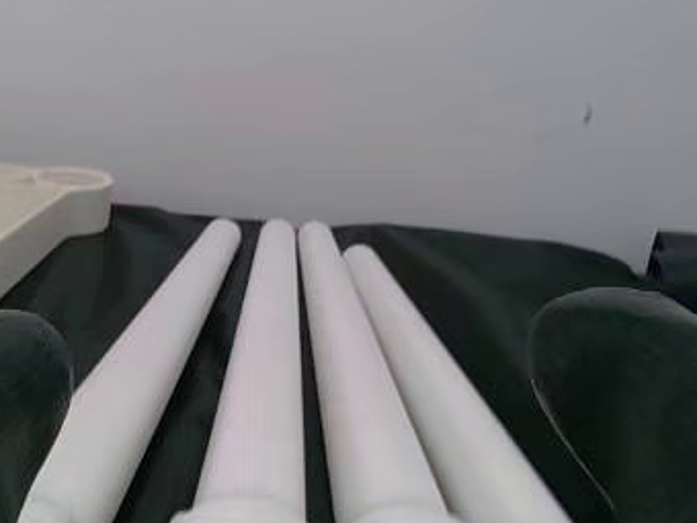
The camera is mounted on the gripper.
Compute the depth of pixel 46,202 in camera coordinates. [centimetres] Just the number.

44.3

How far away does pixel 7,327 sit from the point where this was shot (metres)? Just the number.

0.088

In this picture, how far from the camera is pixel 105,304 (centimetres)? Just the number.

39.0

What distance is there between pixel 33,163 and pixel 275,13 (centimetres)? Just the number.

22.3

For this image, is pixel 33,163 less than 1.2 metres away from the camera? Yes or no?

Yes.

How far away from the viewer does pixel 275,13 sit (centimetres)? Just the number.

61.4

